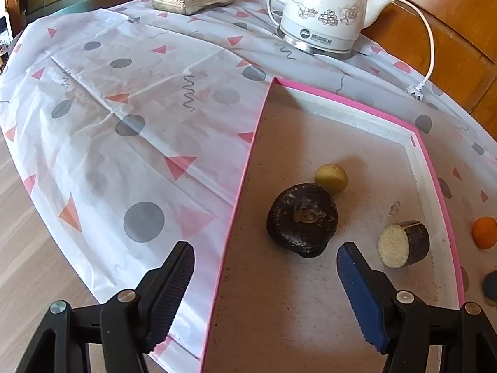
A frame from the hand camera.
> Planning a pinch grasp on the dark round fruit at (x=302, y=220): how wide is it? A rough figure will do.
Somewhere near 0.04 m.
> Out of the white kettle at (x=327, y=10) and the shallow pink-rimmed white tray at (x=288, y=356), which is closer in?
It looks like the shallow pink-rimmed white tray is nearer.
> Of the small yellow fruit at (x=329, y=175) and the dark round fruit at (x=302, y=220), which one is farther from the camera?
My answer is the small yellow fruit.
